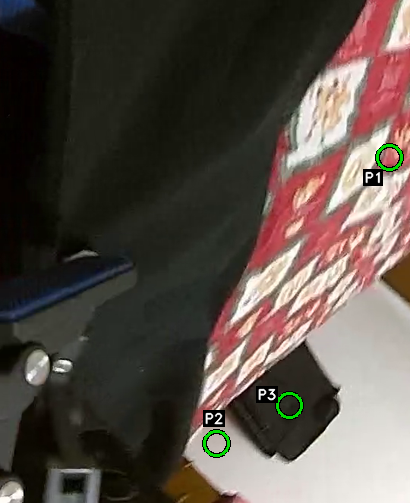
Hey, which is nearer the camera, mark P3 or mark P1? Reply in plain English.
Mark P1, by the look of it.
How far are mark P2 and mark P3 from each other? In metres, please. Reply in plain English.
Roughly 0.43 meters in a straight line.
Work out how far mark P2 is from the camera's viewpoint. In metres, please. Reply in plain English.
It's roughly 2.29 meters from the lens.
